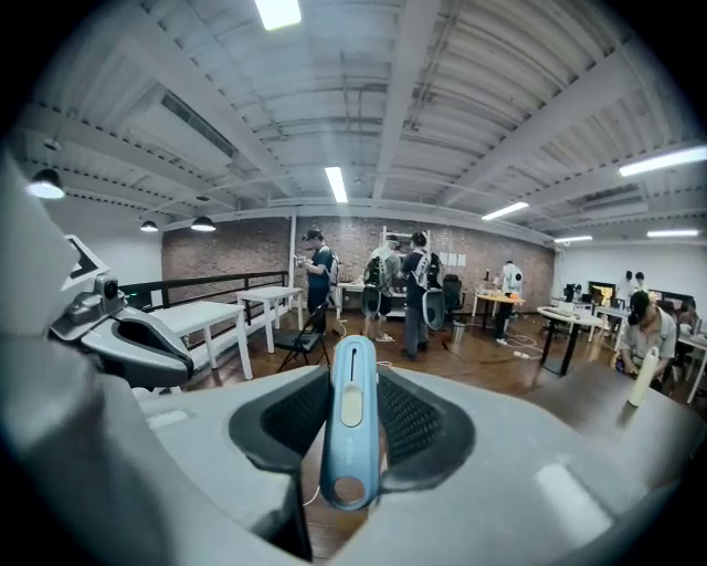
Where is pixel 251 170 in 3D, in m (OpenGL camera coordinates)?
(-2.002, 2.227, -2.561)

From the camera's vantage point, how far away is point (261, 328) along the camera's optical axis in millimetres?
2647

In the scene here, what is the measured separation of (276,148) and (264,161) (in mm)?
293

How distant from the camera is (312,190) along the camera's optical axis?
3667 millimetres

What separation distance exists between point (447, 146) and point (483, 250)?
325.7cm

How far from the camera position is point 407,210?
12.440 ft

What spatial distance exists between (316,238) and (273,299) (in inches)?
39.57

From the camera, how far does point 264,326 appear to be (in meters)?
2.777

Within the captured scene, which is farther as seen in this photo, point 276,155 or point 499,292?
point 499,292

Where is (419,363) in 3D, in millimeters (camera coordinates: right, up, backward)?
(835, -1003, -1963)

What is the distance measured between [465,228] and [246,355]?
207.32 inches

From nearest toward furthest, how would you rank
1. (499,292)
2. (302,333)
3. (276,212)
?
(302,333), (499,292), (276,212)

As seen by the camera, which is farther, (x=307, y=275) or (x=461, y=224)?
(x=461, y=224)

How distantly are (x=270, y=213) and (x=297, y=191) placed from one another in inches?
36.82

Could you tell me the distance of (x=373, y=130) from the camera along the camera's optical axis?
5.773 feet

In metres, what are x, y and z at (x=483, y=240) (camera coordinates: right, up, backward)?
(3.625, 1.268, -3.936)

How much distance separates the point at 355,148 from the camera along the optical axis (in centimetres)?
215.8

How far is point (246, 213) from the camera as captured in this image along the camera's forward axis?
3.753 meters

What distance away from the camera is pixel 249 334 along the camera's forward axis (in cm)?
236.8

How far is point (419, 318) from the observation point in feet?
6.641

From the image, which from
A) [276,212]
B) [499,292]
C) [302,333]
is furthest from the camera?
[276,212]

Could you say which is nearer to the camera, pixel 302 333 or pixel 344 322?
pixel 302 333

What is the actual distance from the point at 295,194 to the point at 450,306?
172.62 inches
